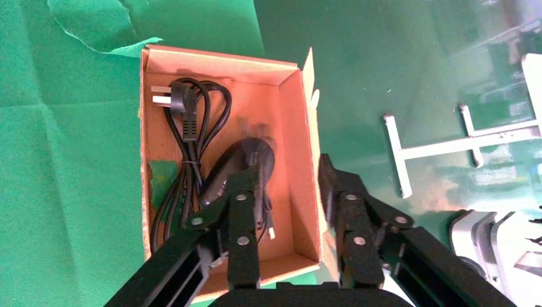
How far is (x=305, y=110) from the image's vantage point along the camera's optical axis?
0.345 metres

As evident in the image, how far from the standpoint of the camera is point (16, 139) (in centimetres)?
24.6

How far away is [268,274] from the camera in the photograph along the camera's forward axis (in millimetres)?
316

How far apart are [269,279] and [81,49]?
1.023 feet

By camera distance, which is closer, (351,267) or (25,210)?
(351,267)

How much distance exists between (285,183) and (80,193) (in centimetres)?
23.0

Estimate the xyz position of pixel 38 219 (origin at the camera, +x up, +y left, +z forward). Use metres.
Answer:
(-0.056, 0.210, 0.246)

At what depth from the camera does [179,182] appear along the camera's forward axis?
29.7 centimetres

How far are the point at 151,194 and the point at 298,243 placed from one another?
0.625ft

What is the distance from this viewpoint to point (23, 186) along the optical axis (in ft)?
0.802

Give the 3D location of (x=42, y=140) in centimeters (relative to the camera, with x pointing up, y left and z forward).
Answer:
(1.5, 21.3, 25.5)

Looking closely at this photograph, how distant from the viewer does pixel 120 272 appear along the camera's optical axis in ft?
0.890

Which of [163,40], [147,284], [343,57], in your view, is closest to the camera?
[147,284]

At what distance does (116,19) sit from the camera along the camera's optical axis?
11.86 inches

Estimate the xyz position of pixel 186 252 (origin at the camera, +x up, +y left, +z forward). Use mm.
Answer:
(-31, 28, 90)

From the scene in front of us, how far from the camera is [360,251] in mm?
86

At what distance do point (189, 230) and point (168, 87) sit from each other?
237 millimetres

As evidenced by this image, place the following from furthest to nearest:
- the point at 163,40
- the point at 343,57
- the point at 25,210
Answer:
the point at 343,57, the point at 163,40, the point at 25,210

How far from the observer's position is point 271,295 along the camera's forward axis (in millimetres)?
68

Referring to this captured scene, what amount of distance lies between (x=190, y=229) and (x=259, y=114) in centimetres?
28.2

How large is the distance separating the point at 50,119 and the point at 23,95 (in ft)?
0.094

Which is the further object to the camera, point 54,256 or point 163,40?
point 163,40

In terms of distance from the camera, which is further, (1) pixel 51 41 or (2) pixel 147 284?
(1) pixel 51 41
